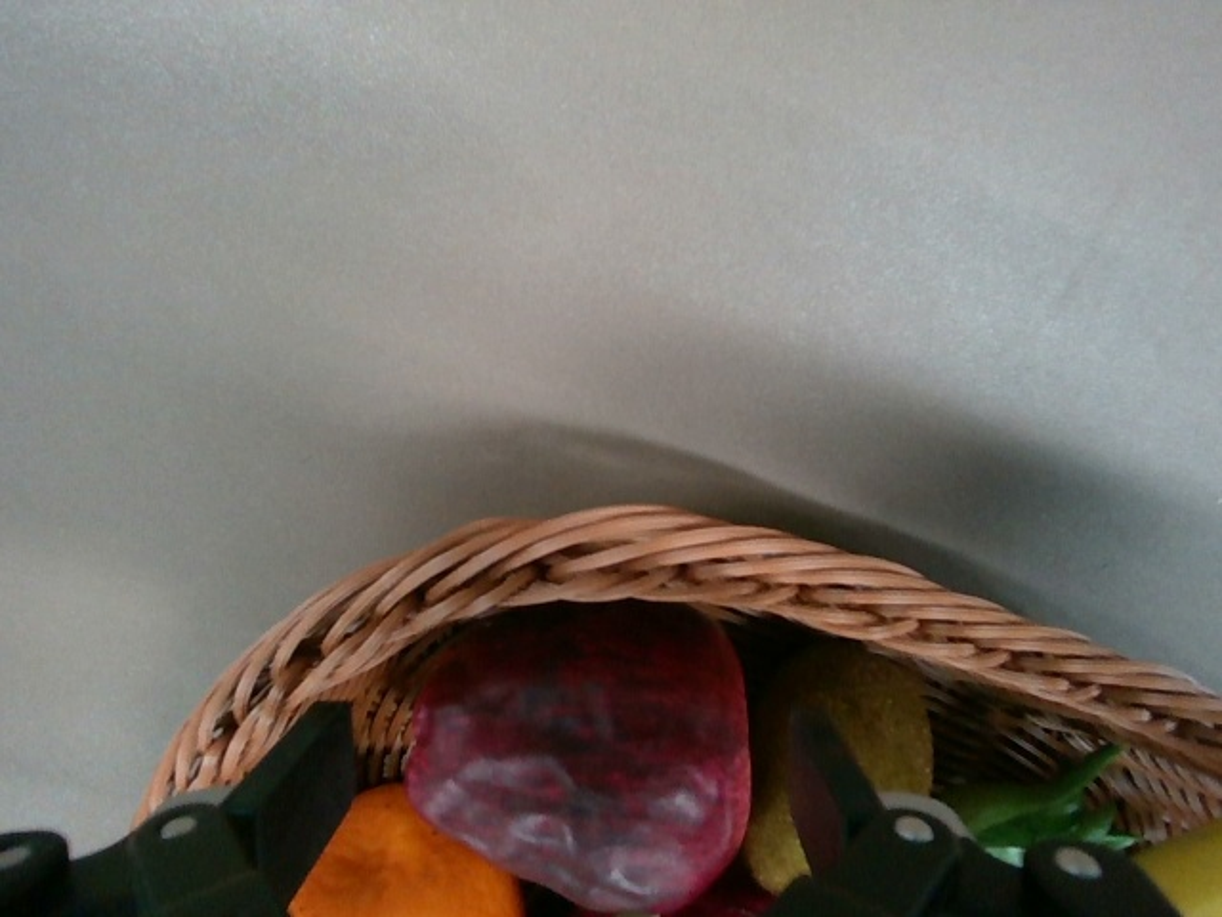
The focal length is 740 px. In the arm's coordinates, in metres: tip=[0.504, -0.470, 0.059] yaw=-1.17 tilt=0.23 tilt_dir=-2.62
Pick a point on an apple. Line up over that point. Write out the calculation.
Apple: pixel (583, 751)
Going straight down, the gripper lands at: (570, 746)
Offset right in the image ≈ 0.003 m
Offset up in the image ≈ 0.005 m
Image right, in the arm's axes = (cos(yaw), sin(yaw)) = (cos(-1.17), sin(-1.17)) = (0.390, -0.921)
Image up, in the arm's axes = (-sin(yaw), cos(yaw)) = (0.921, 0.390)
Move = offset right × image right + offset up × image up = 0.003 × (0.390, -0.921) + 0.005 × (0.921, 0.390) = (0.006, -0.001) m
Target = tip + move = (0.504, -0.470) + (0.006, -0.001) = (0.510, -0.471) m
Distance to move = √(0.006² + (-0.001)²) = 0.006 m
Lined up before the move (within 0.02 m)? 0.006 < 0.02, so yes
